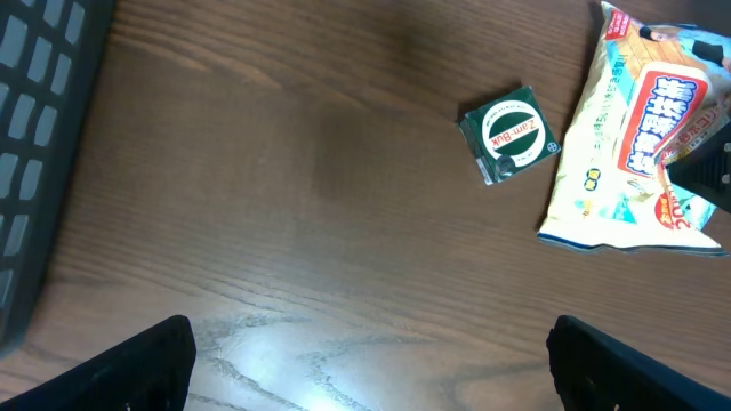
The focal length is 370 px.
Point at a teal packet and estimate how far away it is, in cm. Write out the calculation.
Position in the image: (506, 130)
Endpoints: (473, 152), (544, 117)
Apparent span = sqrt((544 - 473)**2 + (152 - 117)**2) = 79 px
Physical span ~ 6.6 cm
Depth = focal length * physical span / apparent span = 370 * 6.6 / 79 = 30.9 cm
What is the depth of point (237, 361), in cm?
29.1
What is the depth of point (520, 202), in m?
0.330
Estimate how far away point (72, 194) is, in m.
0.282
